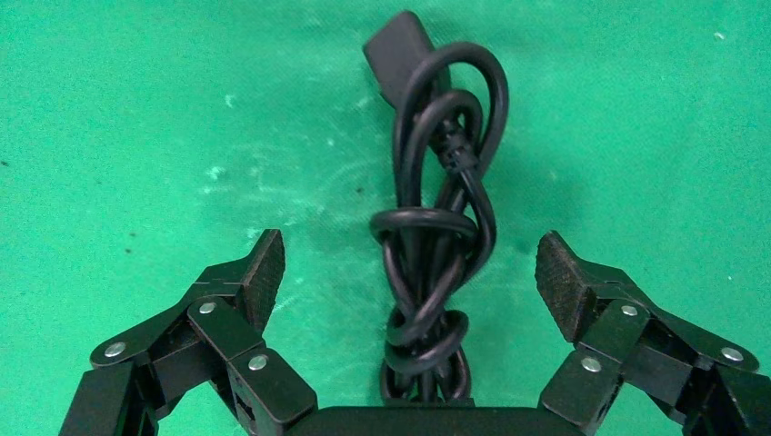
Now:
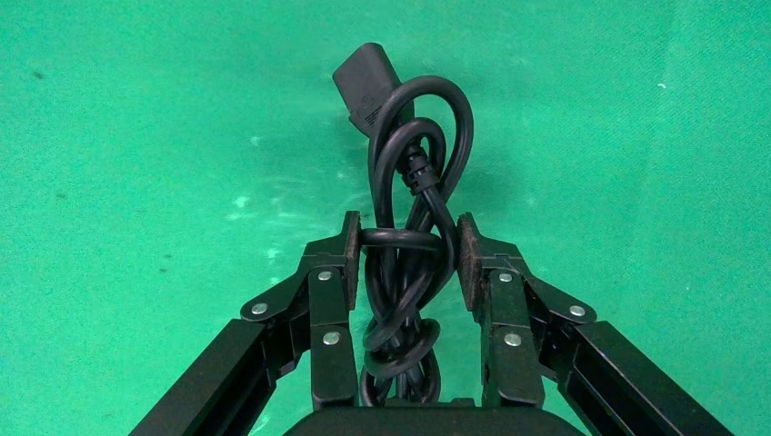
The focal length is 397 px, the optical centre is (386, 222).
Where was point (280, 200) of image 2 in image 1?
[260, 171]
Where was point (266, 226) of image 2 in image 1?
[245, 201]
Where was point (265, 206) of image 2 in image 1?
[242, 178]
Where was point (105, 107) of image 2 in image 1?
[51, 57]
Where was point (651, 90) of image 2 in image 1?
[705, 41]
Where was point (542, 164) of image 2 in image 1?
[568, 132]
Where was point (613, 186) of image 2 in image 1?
[651, 159]
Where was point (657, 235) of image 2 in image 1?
[700, 217]
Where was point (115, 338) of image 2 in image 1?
[76, 327]
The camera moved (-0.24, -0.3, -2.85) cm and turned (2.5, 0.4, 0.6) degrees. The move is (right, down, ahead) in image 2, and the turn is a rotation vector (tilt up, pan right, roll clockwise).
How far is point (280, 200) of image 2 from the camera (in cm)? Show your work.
In image 1: (260, 171)
Lens distortion: small
Without the rotation = (260, 171) rotated by (-2.5, -0.4, -0.6) degrees = (257, 190)
Disparity in x = 257 - 280 = -23 px
Pixels from centre = 257 - 386 = -129 px
Depth = (focal length * move right - pixels from centre * move ahead) / disparity = (397 * (-0.24) - (-129) * (-2.85)) / (-23) = (-95.28 - 367.65) / (-23) = -462.93 / (-23) = 20.1 cm
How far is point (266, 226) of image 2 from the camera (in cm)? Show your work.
In image 1: (245, 201)
Lens distortion: small
Without the rotation = (245, 201) rotated by (-2.5, -0.4, -0.6) degrees = (242, 220)
Disparity in x = 242 - 266 = -24 px
Pixels from centre = 242 - 386 = -144 px
Depth = (focal length * move right - pixels from centre * move ahead) / disparity = (397 * (-0.24) - (-144) * (-2.85)) / (-24) = (-95.28 - 410.4) / (-24) = -505.68 / (-24) = 21.1 cm
